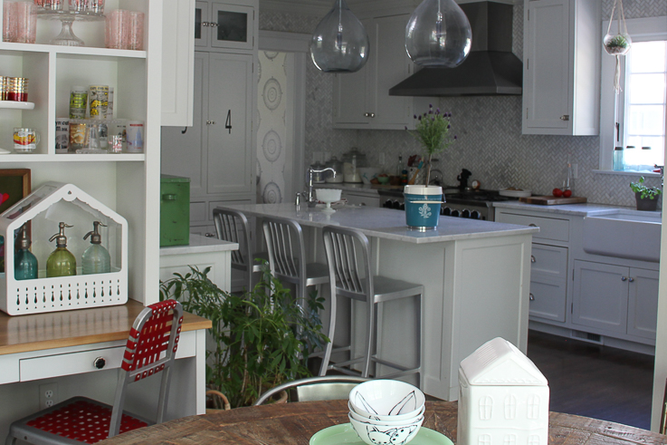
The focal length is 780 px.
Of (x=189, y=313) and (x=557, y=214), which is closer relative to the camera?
(x=189, y=313)

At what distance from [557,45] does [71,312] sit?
433cm

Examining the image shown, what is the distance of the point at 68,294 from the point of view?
9.01ft

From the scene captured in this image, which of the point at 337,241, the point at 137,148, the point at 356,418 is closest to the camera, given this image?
the point at 356,418

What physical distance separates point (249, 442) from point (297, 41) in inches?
240

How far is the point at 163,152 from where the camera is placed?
20.6ft

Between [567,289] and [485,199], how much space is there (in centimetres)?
94

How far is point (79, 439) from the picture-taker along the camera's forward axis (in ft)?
7.99

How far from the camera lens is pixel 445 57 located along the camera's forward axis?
13.9ft

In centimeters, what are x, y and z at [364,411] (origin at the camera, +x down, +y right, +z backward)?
(31, 5, -132)

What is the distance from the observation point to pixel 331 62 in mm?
4672

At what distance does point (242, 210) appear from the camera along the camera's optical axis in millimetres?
4845

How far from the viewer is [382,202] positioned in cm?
698

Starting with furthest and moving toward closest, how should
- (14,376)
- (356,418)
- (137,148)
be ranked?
(137,148)
(14,376)
(356,418)

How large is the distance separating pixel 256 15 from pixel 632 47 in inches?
122

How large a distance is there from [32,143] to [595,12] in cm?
455

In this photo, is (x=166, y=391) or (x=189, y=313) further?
(x=189, y=313)

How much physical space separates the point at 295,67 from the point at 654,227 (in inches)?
149

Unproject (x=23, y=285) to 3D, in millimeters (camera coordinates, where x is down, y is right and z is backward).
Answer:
(214, -1051, -2652)

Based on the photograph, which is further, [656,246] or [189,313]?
[656,246]

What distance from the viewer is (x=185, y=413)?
2.85m

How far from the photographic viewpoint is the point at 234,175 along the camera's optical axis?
22.4 ft

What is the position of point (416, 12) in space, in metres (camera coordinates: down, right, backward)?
(-1.15, 0.46, -4.24)
